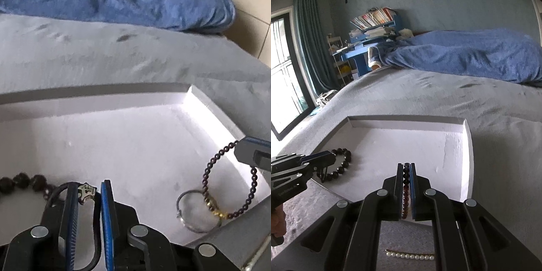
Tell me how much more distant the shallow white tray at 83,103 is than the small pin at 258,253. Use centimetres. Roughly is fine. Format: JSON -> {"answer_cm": 8}
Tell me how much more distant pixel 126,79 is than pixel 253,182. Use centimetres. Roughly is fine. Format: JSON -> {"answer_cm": 18}
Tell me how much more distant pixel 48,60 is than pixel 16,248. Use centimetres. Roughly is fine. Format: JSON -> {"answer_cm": 30}
